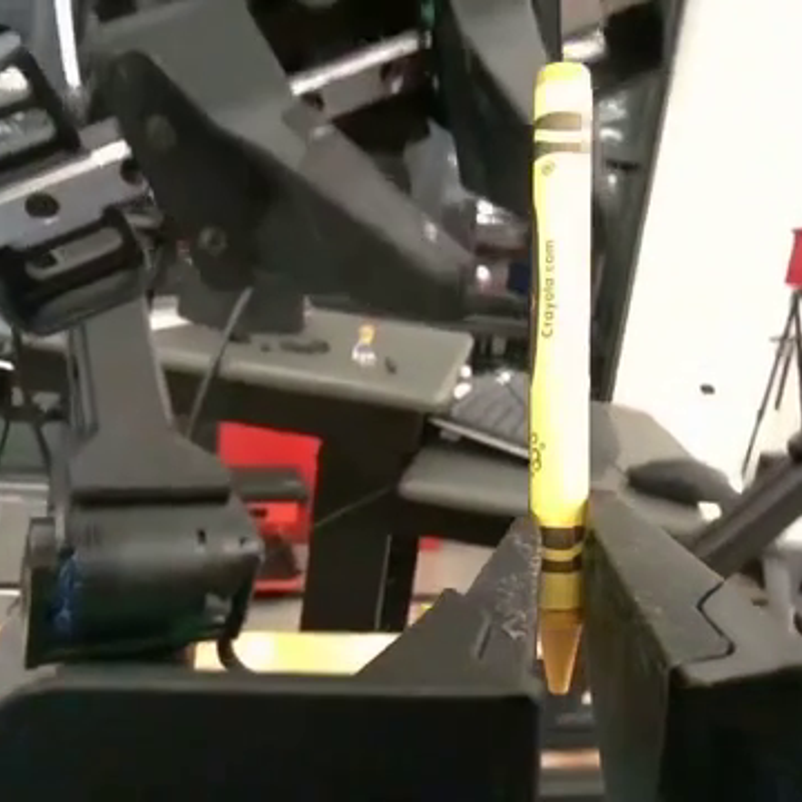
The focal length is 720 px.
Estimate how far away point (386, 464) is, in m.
0.667
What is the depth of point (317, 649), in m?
0.471
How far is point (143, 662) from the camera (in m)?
0.296
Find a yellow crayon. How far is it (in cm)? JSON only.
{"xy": [562, 81], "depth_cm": 9.4}
